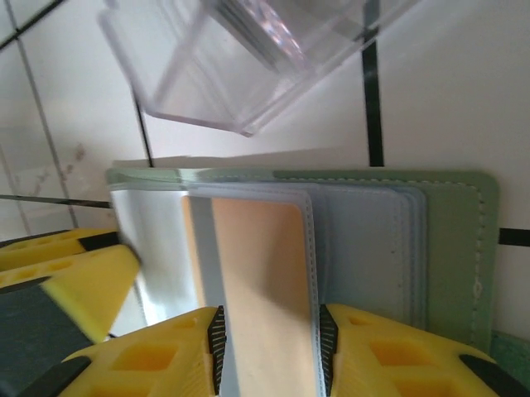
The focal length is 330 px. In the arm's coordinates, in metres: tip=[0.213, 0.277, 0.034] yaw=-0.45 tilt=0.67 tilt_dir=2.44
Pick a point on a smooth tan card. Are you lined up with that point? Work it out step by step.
Smooth tan card: at (264, 281)
Where the gripper would land if lowered straight down: (290, 306)
Error right in the picture ≈ -0.010 m
Error up in the picture ≈ 0.005 m
Picture right, in the arm's axes = (cos(yaw), sin(yaw)) = (cos(-0.45), sin(-0.45)) = (0.900, -0.435)
Picture up, in the arm's axes = (-sin(yaw), cos(yaw)) = (0.435, 0.900)
Move = error right · picture right + error up · picture up = -0.010 · (0.900, -0.435) + 0.005 · (0.435, 0.900) = (-0.007, 0.009) m
Goal = tip + move = (0.213, 0.277) + (-0.007, 0.009) = (0.206, 0.286) m
Distance to move = √((-0.007)² + 0.009²) = 0.011 m
Lined up (within 0.02 m)? 0.011 < 0.02, so yes
